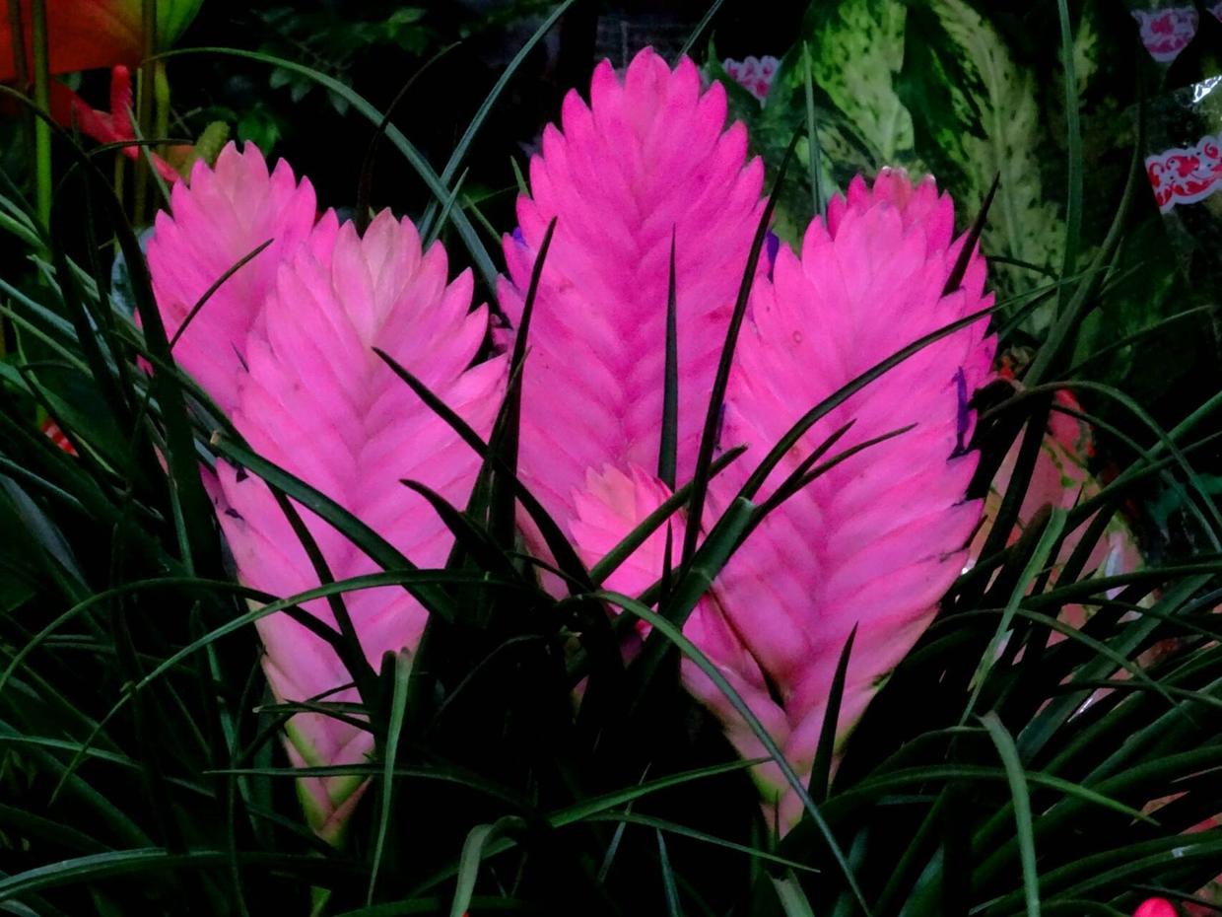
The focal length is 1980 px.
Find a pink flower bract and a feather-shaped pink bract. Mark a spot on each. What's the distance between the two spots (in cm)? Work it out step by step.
Pink flower bract: at (625, 269), depth: about 49.7 cm
Feather-shaped pink bract: at (851, 505), depth: about 46.1 cm
Gap in the image plane: about 7.9 cm
Depth gap = 49.7 - 46.1 = 3.6 cm
Straight-line distance = sqrt(gap in the image plane^2 + depth gap^2) = sqrt(7.9^2 + 3.6^2) = 8.7 cm
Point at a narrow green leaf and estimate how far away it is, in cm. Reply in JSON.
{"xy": [390, 764], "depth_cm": 41.2}
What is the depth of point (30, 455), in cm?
54.1
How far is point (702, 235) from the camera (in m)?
0.50
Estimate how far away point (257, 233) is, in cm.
53.6
